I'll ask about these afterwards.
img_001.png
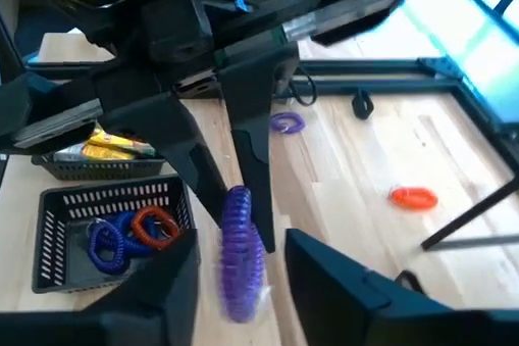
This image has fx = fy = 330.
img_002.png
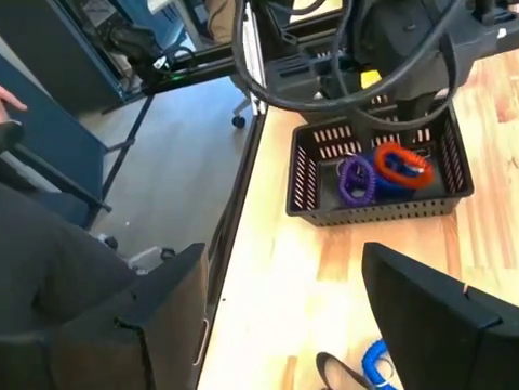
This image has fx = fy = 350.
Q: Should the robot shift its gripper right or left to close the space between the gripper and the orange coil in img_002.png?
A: right
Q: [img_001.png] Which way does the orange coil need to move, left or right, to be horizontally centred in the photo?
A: right
